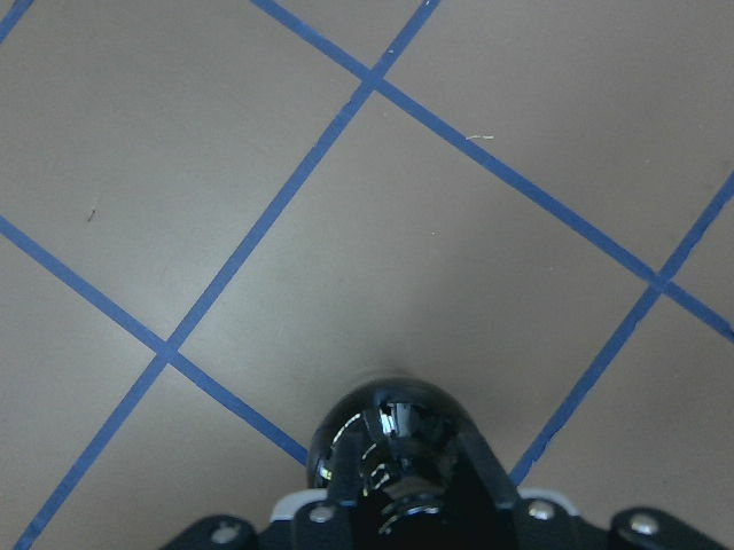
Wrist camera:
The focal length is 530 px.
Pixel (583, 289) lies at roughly 35.8 cm from the camera.
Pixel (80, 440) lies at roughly 36.9 cm from the camera.
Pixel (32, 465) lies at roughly 37.0 cm from the camera.
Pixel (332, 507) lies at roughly 11.5 cm from the camera.
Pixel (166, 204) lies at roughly 37.3 cm from the camera.
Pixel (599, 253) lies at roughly 35.9 cm from the camera.
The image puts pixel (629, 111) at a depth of 36.2 cm.
